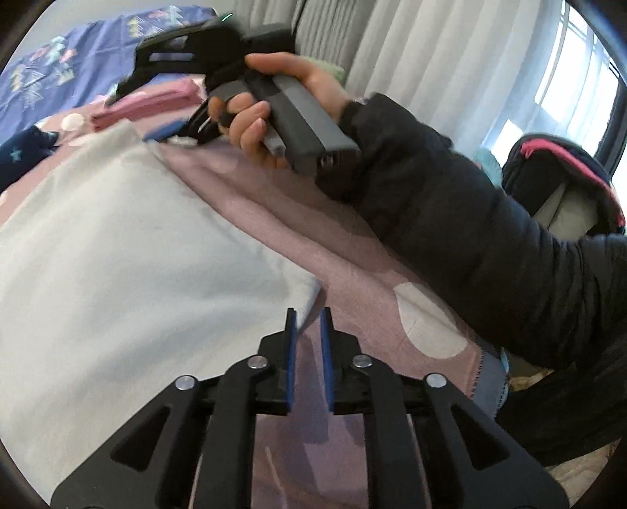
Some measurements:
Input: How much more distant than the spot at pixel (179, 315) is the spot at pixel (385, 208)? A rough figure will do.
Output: Estimated 50 millimetres.
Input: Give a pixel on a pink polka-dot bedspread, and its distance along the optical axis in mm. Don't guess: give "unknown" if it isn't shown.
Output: (353, 282), 148 millimetres
